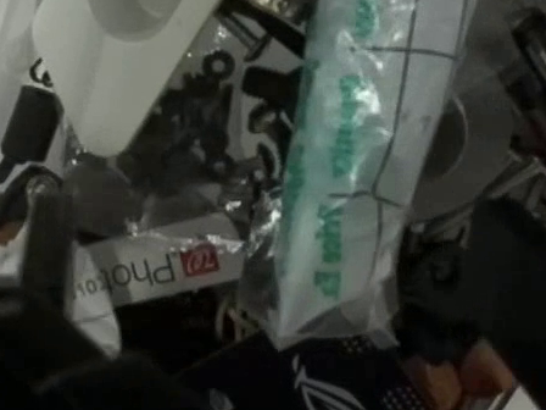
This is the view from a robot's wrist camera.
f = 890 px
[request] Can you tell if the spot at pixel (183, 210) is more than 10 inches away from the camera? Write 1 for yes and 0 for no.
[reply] 0
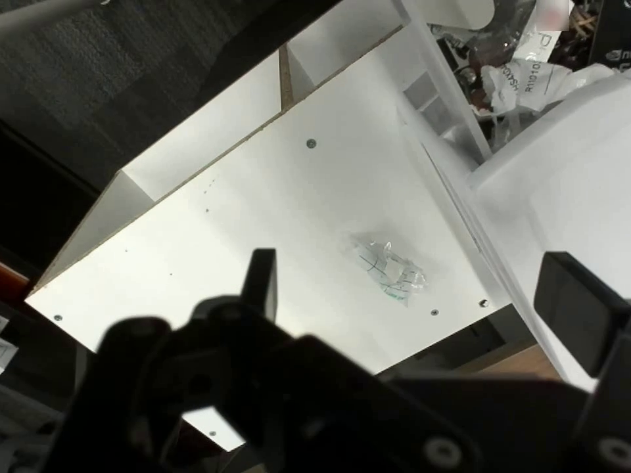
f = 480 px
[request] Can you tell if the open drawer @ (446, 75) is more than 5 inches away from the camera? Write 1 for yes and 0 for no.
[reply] 1
